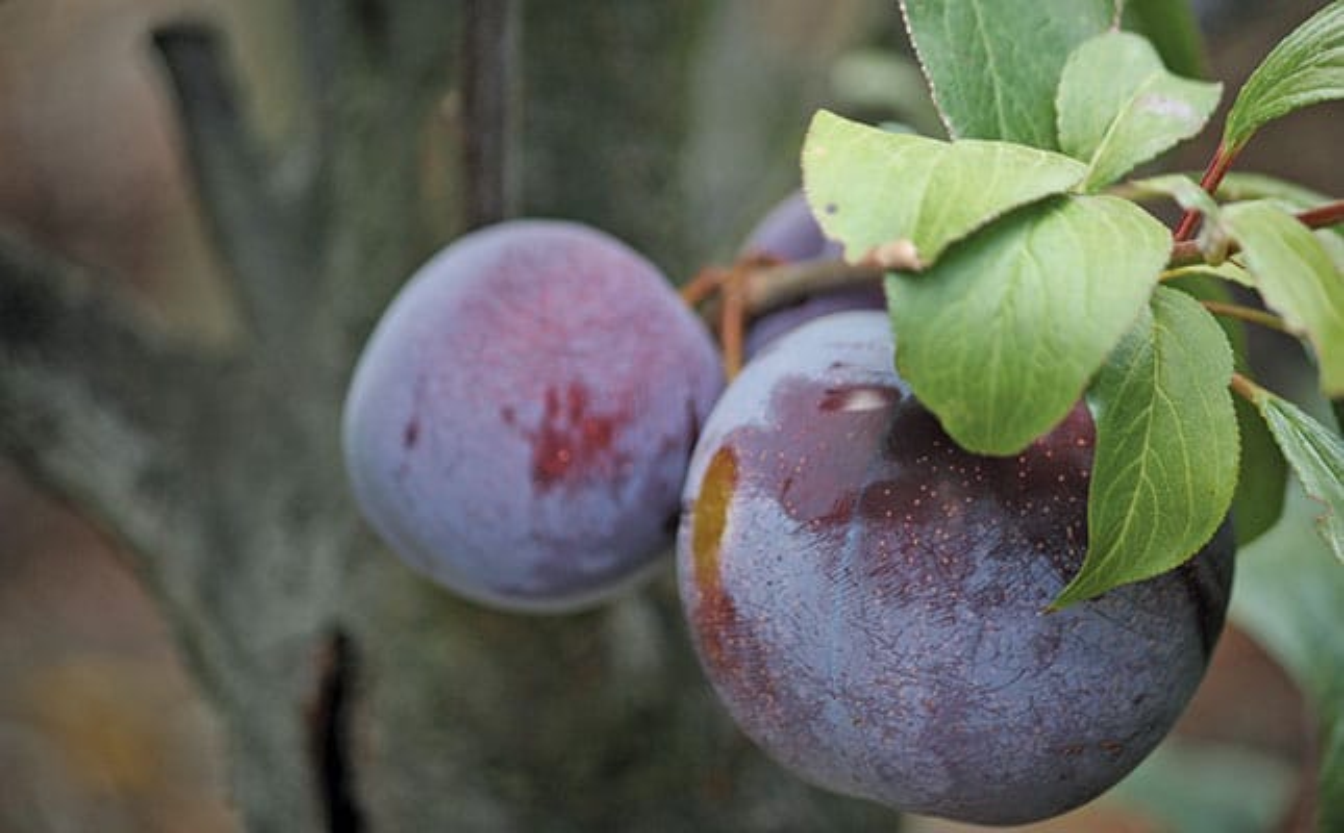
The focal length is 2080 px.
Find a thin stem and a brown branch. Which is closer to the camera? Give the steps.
Thin stem: pixel (732, 323), depth ≈ 26.3 cm
Brown branch: pixel (232, 178), depth ≈ 35.1 cm
Depths: 26.3 < 35.1
Closer to the camera: thin stem
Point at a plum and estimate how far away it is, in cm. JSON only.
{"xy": [919, 592], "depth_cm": 20.3}
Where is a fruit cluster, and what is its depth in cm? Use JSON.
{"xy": [769, 521], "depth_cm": 21.1}
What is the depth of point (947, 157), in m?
0.185
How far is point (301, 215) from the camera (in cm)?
36.5
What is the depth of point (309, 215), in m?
0.365
